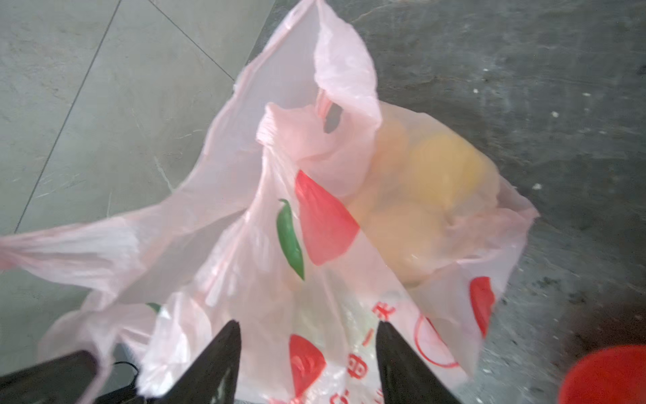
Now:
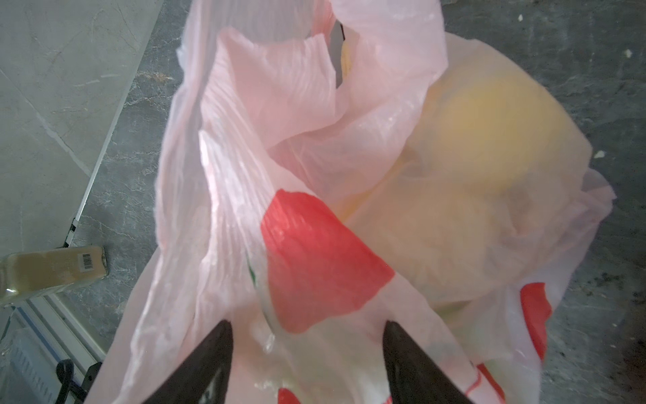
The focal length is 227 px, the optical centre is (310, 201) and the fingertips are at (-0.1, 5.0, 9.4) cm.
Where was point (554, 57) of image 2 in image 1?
[501, 117]
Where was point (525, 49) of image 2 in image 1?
[479, 112]
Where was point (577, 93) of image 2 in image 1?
[518, 142]
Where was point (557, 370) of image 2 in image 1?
[510, 356]
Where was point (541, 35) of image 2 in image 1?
[490, 102]
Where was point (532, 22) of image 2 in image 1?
[483, 93]
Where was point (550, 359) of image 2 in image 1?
[505, 346]
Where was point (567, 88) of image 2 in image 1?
[511, 139]
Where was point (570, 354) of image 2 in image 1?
[521, 343]
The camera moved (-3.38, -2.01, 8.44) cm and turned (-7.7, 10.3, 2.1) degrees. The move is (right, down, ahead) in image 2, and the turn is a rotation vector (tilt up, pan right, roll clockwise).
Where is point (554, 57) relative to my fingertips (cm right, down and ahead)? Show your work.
Match in image 1: (501, 117)
Lens distortion: small
Corrected for the turn = (501, 117) rotated by (7.7, -10.3, -2.1) degrees = (445, 87)
Parallax in x = 445 - 554 = -109 px
Pixels from centre = 445 - 310 = 135 px
Depth = (focal length × move right - pixels from centre × move ahead) / parallax = (227 × (-3.38) - 135 × 8.44) / (-109) = (-767.26 - 1139.4) / (-109) = -1906.66 / (-109) = 17.5 cm
Right of the camera ≈ 18.9 cm
Down from the camera ≈ -10.4 cm
From the fingertips = (right, down, depth) - fingertips = (18.9, -10.4, 17.5) - (-0.1, 5.0, 9.4) = (19.0, -15.4, 8.1) cm
Would closing now pinch that exact spot? no
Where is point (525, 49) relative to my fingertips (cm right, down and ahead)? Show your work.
Match in image 1: (479, 112)
Lens distortion: small
Corrected for the turn = (479, 112) rotated by (7.7, -10.3, -2.1) degrees = (427, 81)
Parallax in x = 427 - 525 = -98 px
Pixels from centre = 427 - 310 = 117 px
Depth = (focal length × move right - pixels from centre × move ahead) / parallax = (227 × (-3.38) - 117 × 8.44) / (-98) = (-767.26 - 987.48) / (-98) = -1754.74 / (-98) = 17.9 cm
Right of the camera ≈ 17.0 cm
Down from the camera ≈ -11.2 cm
From the fingertips = (right, down, depth) - fingertips = (17.0, -11.2, 17.9) - (-0.1, 5.0, 9.4) = (17.1, -16.2, 8.5) cm
Would closing now pinch that exact spot? no
